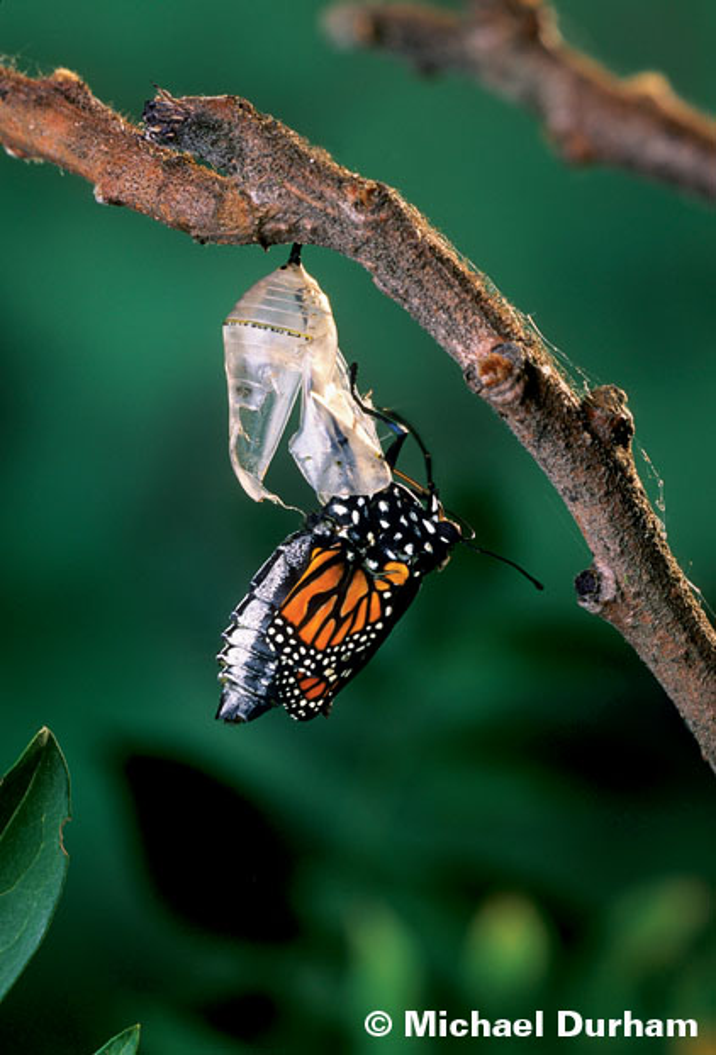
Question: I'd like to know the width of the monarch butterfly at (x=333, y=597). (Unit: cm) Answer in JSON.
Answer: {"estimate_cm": 1.6}

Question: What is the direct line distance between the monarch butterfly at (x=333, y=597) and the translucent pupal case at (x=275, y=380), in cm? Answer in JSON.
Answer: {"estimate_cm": 3.0}

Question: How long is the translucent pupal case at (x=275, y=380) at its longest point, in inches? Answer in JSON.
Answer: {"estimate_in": 0.9}

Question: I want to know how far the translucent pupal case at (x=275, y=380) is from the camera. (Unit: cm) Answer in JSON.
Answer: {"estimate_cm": 14.5}

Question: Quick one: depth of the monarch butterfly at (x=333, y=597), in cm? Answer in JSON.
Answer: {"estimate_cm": 16.4}

